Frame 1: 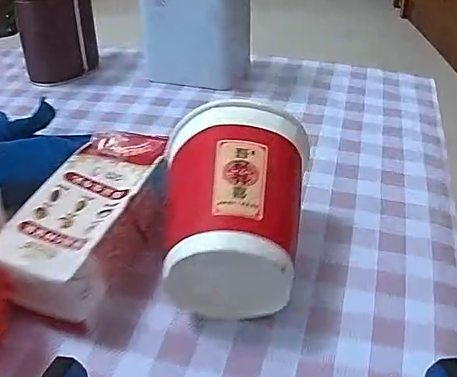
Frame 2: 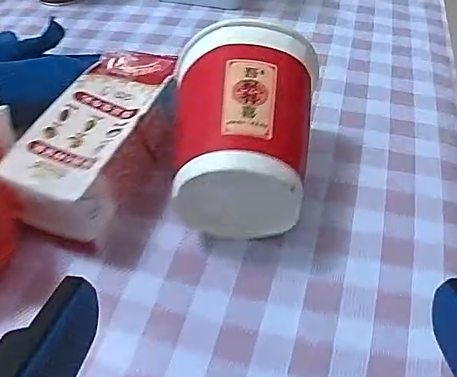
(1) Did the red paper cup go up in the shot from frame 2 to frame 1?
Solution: no
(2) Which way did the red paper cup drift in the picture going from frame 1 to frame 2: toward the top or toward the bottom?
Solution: toward the top
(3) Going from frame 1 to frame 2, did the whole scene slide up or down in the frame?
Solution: up
